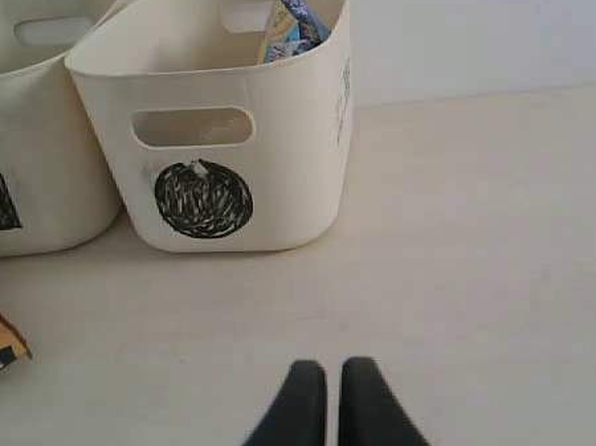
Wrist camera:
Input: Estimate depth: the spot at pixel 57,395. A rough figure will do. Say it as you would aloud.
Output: Thirty-nine centimetres
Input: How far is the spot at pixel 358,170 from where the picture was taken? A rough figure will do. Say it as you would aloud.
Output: Fifty-seven centimetres
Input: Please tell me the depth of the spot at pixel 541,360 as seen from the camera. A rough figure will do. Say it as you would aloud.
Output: Thirty-six centimetres
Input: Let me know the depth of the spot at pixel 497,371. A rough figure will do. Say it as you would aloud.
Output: Thirty-five centimetres
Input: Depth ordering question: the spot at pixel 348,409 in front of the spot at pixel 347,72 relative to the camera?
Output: Yes
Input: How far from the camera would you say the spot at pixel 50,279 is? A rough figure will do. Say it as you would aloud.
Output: Forty-nine centimetres
